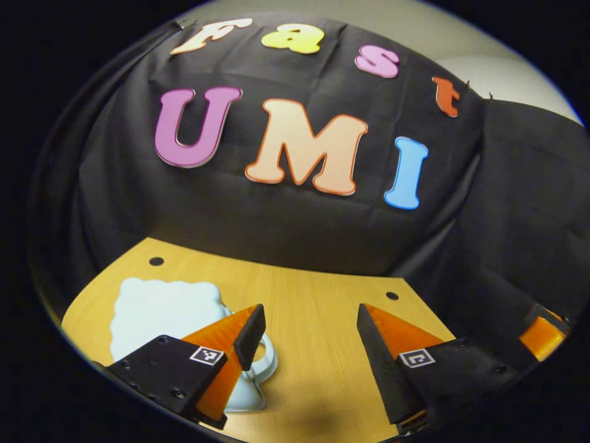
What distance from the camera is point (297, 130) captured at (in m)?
0.557

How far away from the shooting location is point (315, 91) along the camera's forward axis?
52.0 centimetres

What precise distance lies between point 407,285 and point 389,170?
568 millimetres

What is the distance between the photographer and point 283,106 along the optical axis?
1.743ft

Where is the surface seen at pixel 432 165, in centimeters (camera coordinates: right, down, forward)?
(54.0, -26.1, 61.2)

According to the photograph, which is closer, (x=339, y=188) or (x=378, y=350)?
(x=378, y=350)

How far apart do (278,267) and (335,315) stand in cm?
29.6

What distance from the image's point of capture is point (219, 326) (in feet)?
0.333

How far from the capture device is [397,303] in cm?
59.5

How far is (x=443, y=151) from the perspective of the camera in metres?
0.595

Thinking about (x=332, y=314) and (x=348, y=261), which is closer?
(x=332, y=314)

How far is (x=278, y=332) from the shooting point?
1.382 feet

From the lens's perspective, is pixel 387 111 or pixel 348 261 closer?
pixel 387 111

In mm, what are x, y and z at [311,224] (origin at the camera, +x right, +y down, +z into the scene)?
(55, 11, 667)

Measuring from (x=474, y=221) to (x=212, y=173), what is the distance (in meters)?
1.089

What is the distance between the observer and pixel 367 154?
59.7cm

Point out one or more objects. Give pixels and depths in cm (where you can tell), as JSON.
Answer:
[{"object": "small pale blue suitcase", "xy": [162, 311]}, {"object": "wooden table", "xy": [316, 369], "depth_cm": 31.5}]

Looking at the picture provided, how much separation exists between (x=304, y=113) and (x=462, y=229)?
2.907 feet
